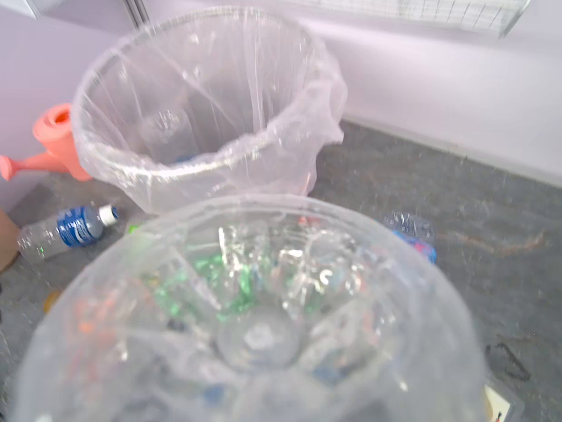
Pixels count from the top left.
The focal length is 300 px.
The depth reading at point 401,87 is 573 millimetres.
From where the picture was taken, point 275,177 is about 295 millimetres away.
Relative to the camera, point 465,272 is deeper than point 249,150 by 234 millimetres.
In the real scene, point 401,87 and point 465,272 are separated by 309 millimetres, point to point.
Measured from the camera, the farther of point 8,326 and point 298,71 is point 8,326.
